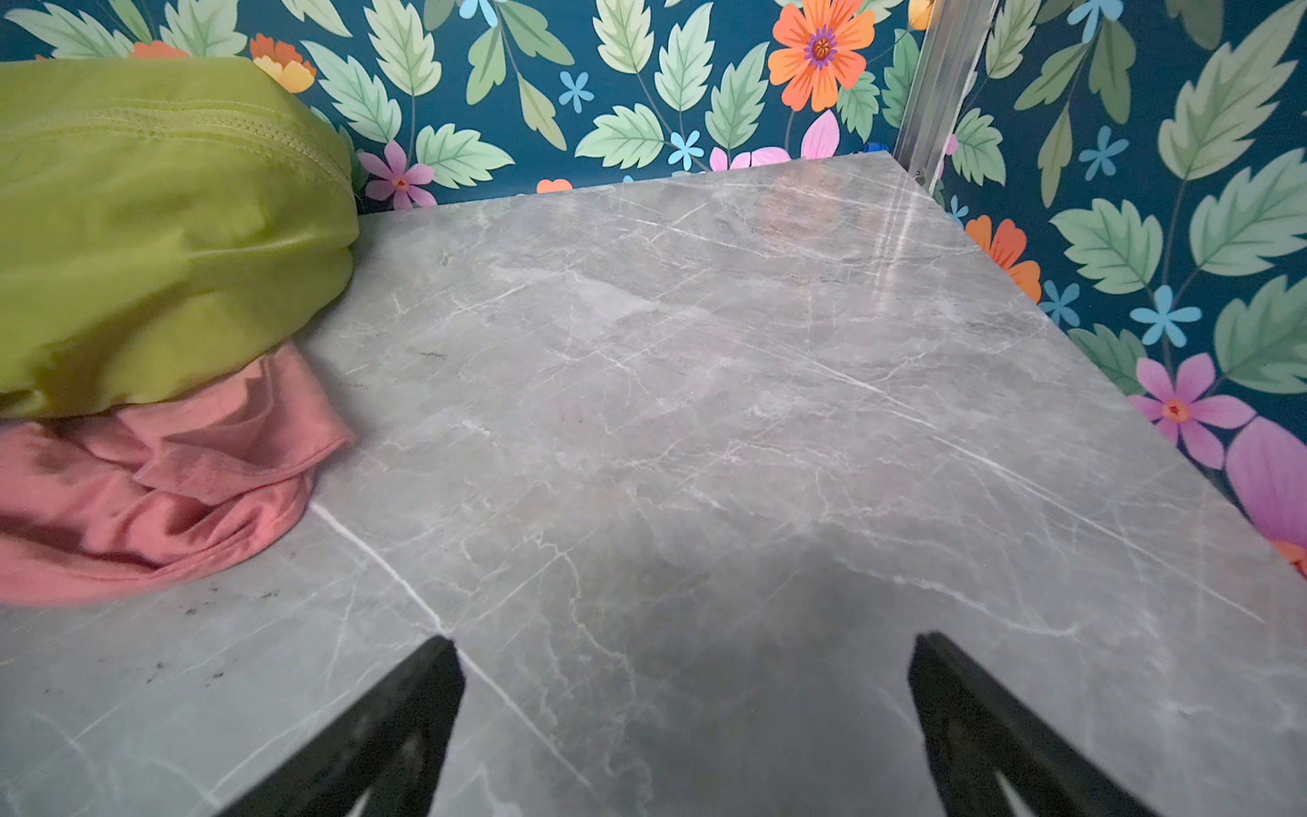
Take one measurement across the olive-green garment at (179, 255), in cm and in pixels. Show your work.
Real size ≈ 18.0 cm
Edge pixels: (179, 59), (179, 393)
Size in the image = 393 − 59 = 334 px
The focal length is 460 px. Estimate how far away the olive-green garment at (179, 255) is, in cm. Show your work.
Depth = focal length × real size ÷ size in the image = 460 × 18.0 ÷ 334 = 24.8 cm
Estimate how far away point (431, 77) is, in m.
0.356
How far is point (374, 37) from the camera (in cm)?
33.6
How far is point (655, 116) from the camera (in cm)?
39.6
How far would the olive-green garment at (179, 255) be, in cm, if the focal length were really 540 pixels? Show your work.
Depth = focal length × real size ÷ size in the image = 540 × 18.0 ÷ 334 = 29.1 cm
